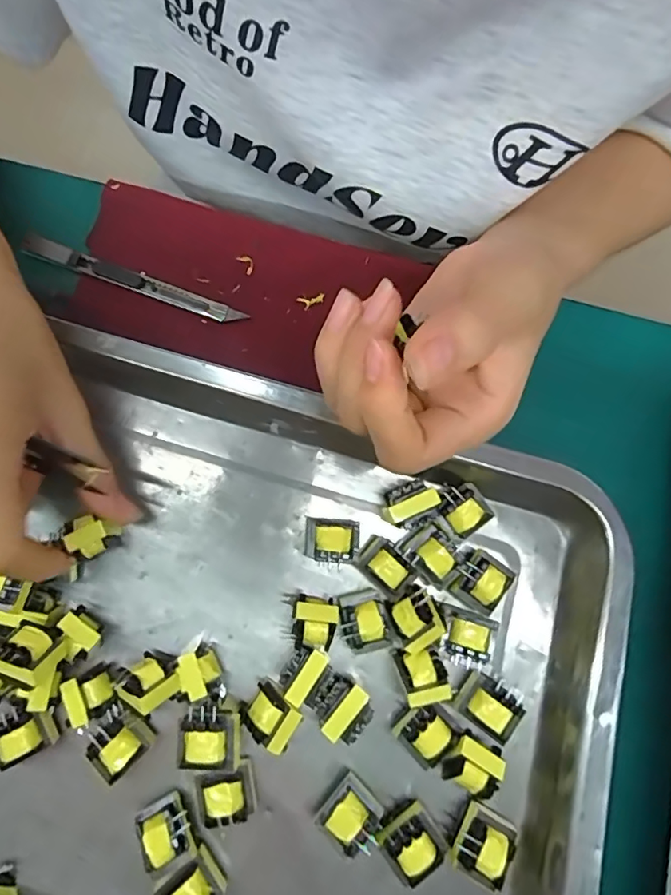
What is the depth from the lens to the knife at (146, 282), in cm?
29.2
